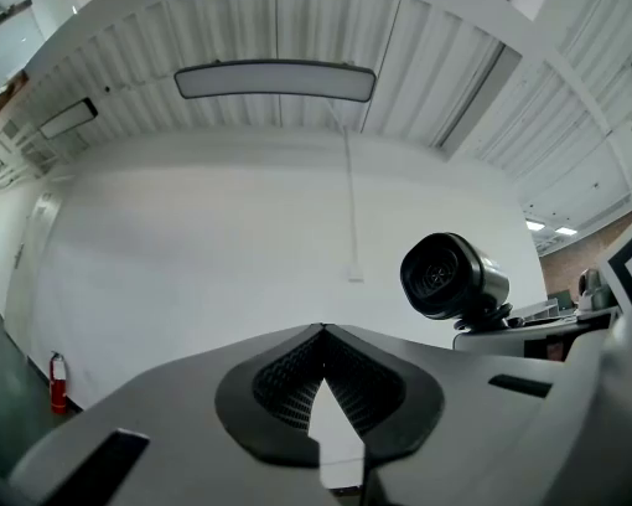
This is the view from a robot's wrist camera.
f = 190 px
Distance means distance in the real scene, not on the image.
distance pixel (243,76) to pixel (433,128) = 1.565 m
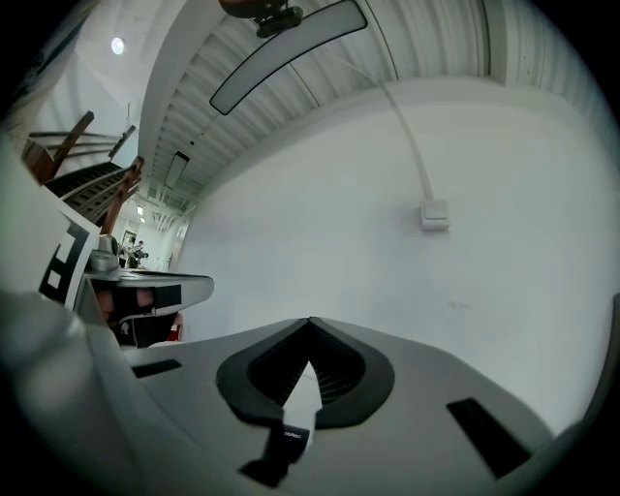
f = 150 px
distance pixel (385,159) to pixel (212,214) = 1.659 m
